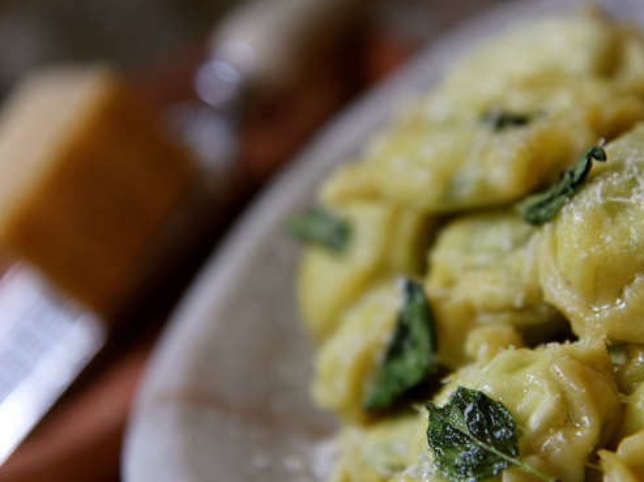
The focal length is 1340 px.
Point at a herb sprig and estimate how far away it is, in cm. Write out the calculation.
Position in the image: (405, 352)
Edge pixels: (384, 408), (423, 290)
Span in pixels = √((423 - 384)² + (408 - 290)²) = 124 px
Actual span ≈ 2.5 cm
Distance = focal length · actual span / span in pixels = 1340 · 2.5 / 124 = 27.0 cm
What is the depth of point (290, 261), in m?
0.355
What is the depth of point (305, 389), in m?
0.316
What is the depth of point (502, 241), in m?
0.267
